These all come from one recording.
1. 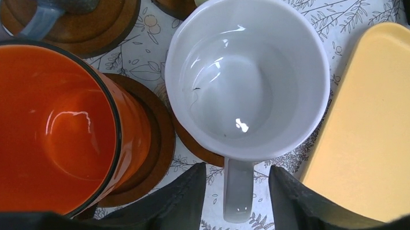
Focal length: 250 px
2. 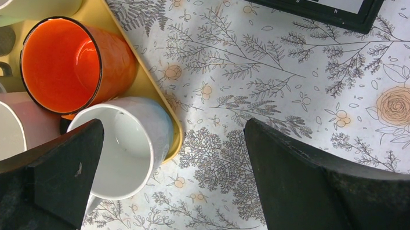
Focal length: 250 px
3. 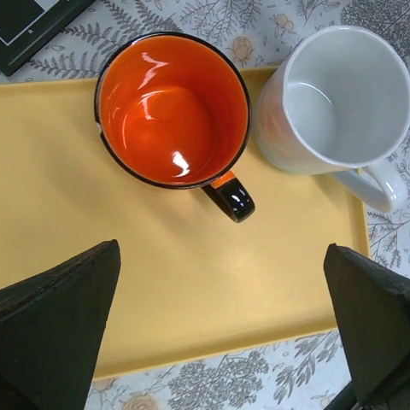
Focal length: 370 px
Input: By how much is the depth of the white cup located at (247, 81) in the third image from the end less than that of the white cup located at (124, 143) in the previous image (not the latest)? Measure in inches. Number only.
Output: 3.3
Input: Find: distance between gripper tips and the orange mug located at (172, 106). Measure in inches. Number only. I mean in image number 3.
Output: 6.7
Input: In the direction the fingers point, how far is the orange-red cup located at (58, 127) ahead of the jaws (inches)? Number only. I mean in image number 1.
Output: 1.9
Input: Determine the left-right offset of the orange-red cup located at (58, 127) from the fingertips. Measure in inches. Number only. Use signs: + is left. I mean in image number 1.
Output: +5.5
